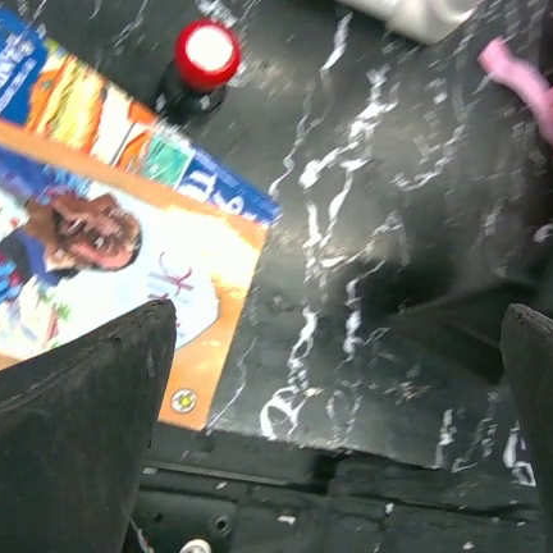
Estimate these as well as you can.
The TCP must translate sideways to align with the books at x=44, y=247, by 16.1 cm to the left.
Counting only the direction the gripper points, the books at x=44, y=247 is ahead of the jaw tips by 11.1 cm.
